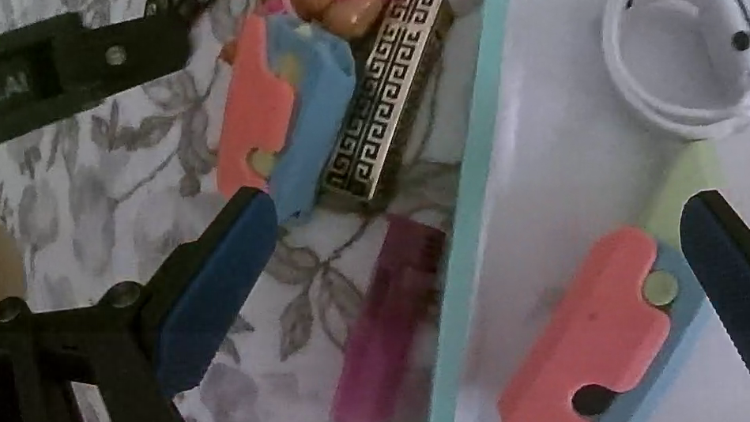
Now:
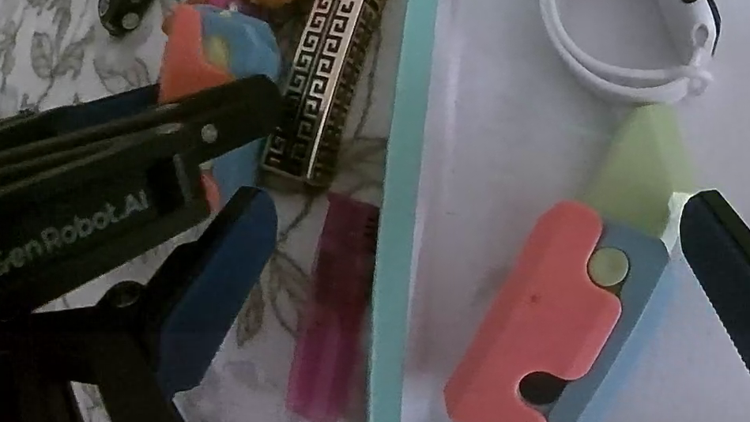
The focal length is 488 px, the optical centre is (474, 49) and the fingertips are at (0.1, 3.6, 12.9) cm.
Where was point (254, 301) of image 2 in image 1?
[300, 314]
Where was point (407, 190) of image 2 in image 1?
[474, 215]
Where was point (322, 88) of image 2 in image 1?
[388, 113]
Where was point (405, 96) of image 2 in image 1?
[475, 128]
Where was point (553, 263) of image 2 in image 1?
[609, 284]
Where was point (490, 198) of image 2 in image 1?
[546, 222]
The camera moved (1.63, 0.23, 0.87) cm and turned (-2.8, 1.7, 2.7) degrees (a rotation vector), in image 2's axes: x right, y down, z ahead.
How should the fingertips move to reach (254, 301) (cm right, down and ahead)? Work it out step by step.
Same point in image 1: (300, 314)
Lens distortion: too large to triangulate
Estimated depth ~ 14.5 cm
Right of the camera ~ -7.9 cm
Down from the camera ~ 9.1 cm
Offset = (right, down, depth) - fingertips = (-7.9, 9.1, 14.5) - (0.1, 3.6, 12.9) = (-8.0, 5.5, 1.6) cm
Between the fingers? no
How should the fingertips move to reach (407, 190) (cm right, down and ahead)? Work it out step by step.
Same point in image 1: (474, 215)
Lens distortion: small
With the camera's turn undone = (474, 215) rotated by (2.8, -1.7, -2.7) degrees = (467, 189)
Disparity in x = 467 - 407 = 60 px
Pixels from centre = 467 - 474 = -7 px
Depth = (focal length * move right - pixels from centre * move ahead) / disparity = (488 * 1.63 - (-7) * 0.87) / 60 = (795.44 - (-6.09)) / 60 = 801.53 / 60 = 13.4 cm
Right of the camera ~ -1.9 cm
Down from the camera ~ 4.0 cm
Offset = (right, down, depth) - fingertips = (-1.9, 4.0, 13.4) - (0.1, 3.6, 12.9) = (-2.0, 0.4, 0.5) cm
Between the fingers? yes
